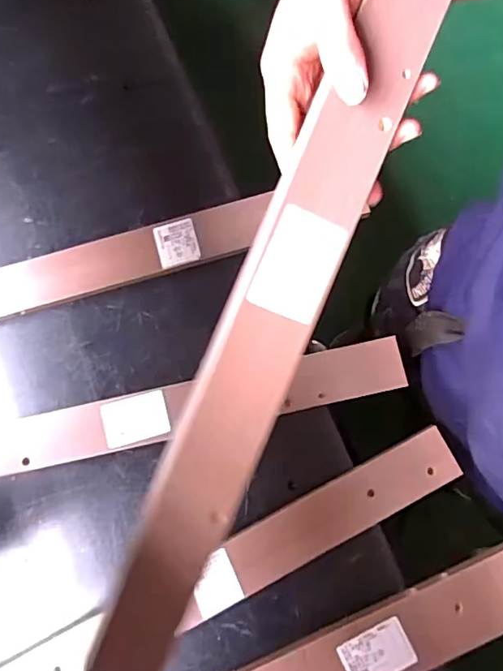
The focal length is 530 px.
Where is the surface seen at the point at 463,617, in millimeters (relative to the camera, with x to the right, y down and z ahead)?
(186, 243, 468)

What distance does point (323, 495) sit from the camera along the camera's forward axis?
1.623 feet

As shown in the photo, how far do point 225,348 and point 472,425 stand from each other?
7.66 inches

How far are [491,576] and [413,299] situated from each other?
0.851 feet

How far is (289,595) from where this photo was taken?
0.504 m

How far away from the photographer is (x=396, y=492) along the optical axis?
19.24 inches

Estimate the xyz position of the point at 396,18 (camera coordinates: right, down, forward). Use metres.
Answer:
(0.082, -0.180, 0.279)

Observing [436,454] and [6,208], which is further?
[6,208]

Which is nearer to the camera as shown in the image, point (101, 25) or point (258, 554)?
point (258, 554)

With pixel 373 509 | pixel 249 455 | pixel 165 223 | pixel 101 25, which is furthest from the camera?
pixel 101 25

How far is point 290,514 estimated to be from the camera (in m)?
0.493

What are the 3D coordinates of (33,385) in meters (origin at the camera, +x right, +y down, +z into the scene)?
(-0.215, 0.048, 0.546)

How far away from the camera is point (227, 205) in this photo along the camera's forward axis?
21.03 inches

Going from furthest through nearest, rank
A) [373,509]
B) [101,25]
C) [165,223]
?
1. [101,25]
2. [165,223]
3. [373,509]

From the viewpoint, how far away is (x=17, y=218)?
0.575m

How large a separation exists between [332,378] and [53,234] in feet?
1.085

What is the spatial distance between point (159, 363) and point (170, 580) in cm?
24.2

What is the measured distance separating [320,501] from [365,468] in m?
0.052

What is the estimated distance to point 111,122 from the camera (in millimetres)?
580

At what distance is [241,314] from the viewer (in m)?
0.304

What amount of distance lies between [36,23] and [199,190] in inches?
11.18

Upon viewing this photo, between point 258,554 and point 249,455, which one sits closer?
point 249,455

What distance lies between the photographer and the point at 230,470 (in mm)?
329
